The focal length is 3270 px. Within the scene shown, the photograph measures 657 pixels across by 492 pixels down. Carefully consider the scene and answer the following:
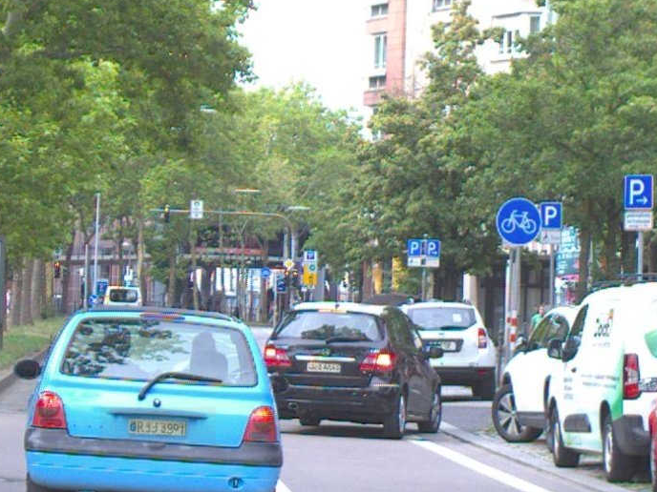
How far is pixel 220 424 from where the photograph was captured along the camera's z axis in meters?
19.3

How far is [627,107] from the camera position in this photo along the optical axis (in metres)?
57.0

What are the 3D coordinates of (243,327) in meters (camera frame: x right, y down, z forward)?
(-0.51, 0.49, 19.65)

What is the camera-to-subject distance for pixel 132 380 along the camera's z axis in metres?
20.5

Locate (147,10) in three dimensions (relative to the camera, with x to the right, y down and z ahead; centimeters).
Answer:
(-409, -531, 7402)

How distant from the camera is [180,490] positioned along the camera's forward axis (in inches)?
758

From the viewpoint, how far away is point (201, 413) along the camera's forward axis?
19338 millimetres

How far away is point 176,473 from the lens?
63.3ft

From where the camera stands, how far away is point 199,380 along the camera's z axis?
1947 cm

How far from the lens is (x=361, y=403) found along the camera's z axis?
38555 mm

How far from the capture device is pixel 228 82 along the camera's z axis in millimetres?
76354

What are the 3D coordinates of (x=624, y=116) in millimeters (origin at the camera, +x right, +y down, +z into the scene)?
(4966, -2160, 55376)
